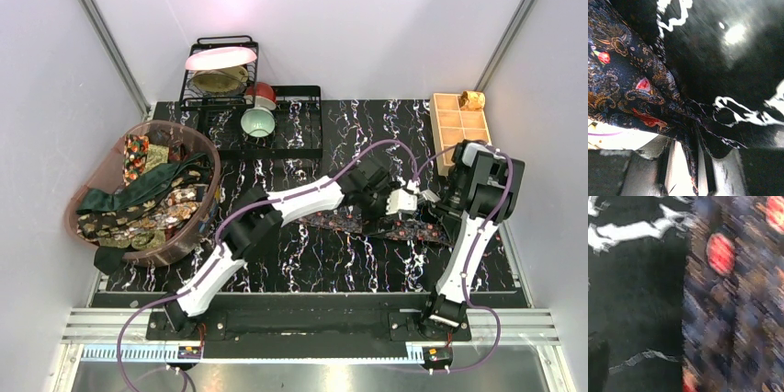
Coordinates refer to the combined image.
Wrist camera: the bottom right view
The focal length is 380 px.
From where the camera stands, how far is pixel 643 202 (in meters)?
0.18

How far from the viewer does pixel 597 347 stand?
13.7 cm

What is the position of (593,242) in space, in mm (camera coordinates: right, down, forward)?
(-43, -24, 183)

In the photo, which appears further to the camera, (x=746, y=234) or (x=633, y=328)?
(x=633, y=328)

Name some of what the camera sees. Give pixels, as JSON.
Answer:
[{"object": "tie", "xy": [747, 301]}]

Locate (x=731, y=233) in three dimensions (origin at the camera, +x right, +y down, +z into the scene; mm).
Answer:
(17, -22, 136)

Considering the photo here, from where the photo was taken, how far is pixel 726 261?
13.9 centimetres

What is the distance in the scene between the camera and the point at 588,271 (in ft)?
0.60

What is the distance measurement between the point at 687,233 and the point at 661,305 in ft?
0.12

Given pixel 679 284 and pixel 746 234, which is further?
pixel 679 284

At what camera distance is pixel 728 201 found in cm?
13.4

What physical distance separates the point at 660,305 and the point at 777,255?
2.54 inches

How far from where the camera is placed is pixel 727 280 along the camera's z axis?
5.54 inches

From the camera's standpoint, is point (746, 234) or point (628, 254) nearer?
point (746, 234)

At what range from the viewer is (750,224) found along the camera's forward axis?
0.442ft

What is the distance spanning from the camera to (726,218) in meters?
0.14

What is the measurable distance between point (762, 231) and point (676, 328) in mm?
66
